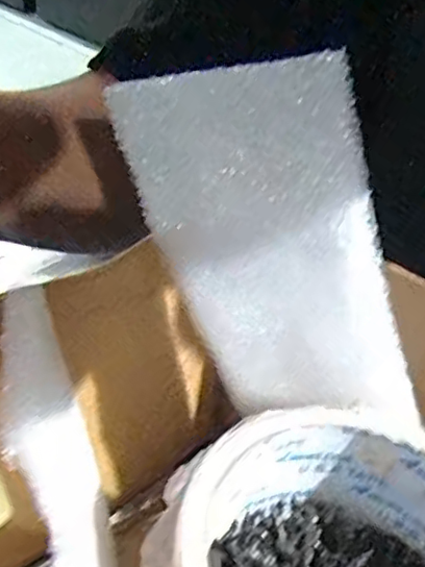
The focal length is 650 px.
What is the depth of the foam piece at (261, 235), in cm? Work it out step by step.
Endpoints: (228, 67), (298, 408)
Real size ≈ 9.8 cm
Size in the image = sqrt((298 - 228)^2 + (408 - 67)^2) = 348 px
Distance from the camera = focal length * real size / size in the image = 650 * 9.8 / 348 = 18.3 cm
